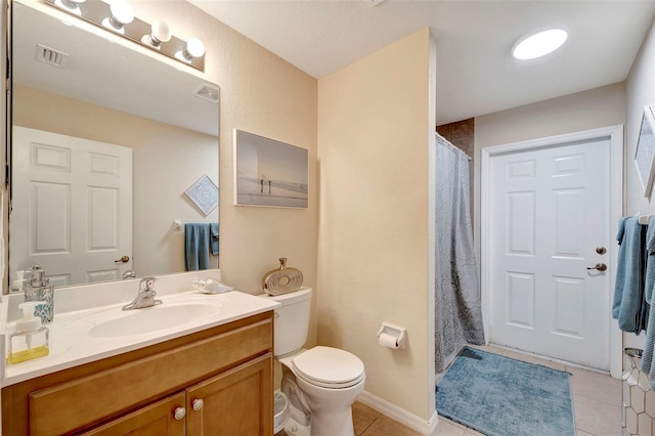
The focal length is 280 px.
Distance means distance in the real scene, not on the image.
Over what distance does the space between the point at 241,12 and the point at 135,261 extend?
1.41m

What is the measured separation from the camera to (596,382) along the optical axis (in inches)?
82.6

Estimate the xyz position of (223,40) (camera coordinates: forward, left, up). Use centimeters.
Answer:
(162, 60, 103)

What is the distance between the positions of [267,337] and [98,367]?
1.97 feet

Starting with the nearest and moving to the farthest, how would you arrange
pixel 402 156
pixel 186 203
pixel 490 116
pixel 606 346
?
pixel 186 203, pixel 402 156, pixel 606 346, pixel 490 116

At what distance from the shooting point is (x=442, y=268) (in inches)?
83.3

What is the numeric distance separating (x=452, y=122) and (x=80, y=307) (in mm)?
3302

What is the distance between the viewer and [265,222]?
1823 millimetres

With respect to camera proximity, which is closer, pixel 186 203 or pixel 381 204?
pixel 186 203

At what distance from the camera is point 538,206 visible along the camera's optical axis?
2514mm

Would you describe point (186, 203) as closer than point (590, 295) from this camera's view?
Yes

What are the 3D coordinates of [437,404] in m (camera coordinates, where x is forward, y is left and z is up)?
(1.83, -0.72, -1.23)

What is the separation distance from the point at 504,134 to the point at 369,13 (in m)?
1.87

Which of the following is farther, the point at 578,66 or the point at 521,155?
the point at 521,155

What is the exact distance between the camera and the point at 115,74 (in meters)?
1.26

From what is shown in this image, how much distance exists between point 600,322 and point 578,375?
45cm

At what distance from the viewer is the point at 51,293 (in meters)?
1.01

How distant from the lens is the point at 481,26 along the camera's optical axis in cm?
158

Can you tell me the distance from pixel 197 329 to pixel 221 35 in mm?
1585

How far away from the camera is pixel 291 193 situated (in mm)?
1946

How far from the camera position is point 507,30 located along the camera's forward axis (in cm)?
160

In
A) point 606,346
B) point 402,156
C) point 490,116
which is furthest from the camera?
point 490,116

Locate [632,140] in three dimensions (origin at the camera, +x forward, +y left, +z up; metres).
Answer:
(1.86, -2.03, 0.51)
